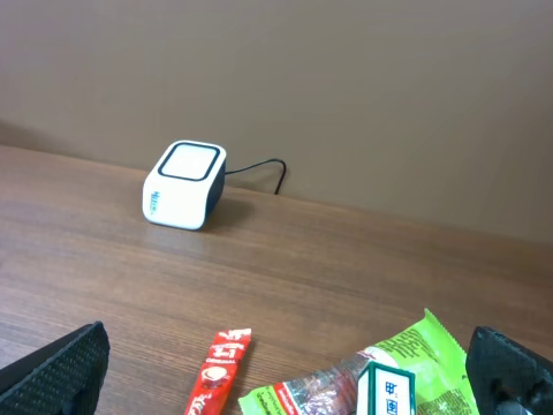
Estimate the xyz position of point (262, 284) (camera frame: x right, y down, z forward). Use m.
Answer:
(-0.016, 0.085, 0.418)

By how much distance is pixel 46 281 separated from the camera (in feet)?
1.272

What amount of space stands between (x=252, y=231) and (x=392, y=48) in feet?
1.050

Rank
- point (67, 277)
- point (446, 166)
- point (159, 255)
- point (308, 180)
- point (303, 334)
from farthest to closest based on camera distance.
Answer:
1. point (308, 180)
2. point (446, 166)
3. point (159, 255)
4. point (67, 277)
5. point (303, 334)

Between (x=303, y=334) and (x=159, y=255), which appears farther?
(x=159, y=255)

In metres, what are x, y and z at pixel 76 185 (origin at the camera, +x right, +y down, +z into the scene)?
(-0.317, -0.036, 0.601)

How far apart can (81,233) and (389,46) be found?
18.92 inches

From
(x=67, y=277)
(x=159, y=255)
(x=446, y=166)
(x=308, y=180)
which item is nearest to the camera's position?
(x=67, y=277)

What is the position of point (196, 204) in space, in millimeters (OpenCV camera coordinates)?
(-105, -4, 496)

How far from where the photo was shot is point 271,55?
0.557 meters

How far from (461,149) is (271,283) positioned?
355 millimetres

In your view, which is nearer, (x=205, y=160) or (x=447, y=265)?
(x=447, y=265)

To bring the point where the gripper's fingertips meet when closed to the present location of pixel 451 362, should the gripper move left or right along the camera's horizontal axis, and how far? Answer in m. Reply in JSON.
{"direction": "right", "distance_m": 0.129}

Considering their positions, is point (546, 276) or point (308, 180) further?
point (308, 180)

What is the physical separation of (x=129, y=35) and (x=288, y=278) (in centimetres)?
46.2

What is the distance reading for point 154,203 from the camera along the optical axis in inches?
19.91

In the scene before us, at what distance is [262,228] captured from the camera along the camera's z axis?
53.3 cm

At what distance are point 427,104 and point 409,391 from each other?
16.69 inches

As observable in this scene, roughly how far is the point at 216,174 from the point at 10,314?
0.896 feet

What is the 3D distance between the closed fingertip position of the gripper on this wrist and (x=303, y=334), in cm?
27.4

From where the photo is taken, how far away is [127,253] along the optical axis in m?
0.447

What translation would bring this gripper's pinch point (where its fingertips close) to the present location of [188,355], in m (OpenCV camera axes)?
(-0.078, 0.092, 0.226)

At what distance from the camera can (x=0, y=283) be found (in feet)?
1.246

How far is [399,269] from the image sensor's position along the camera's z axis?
0.469 metres

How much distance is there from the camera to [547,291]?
45.5 centimetres

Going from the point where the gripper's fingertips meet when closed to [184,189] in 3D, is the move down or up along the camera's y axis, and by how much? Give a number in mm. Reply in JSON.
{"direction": "up", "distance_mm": 58}

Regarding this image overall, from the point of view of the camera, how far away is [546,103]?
49.8 centimetres
